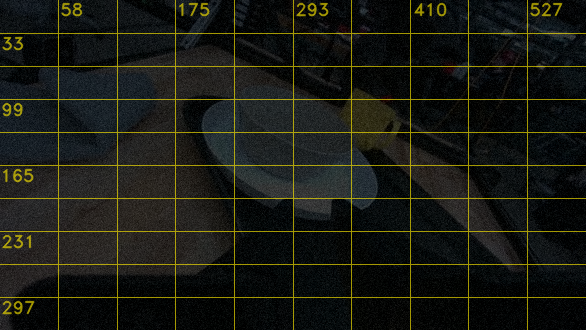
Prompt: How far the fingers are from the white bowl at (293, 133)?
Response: 14.8 inches.

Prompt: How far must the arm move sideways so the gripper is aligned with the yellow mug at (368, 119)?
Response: 4.8 inches right.

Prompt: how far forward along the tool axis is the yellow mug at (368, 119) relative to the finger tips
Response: 16.4 inches.

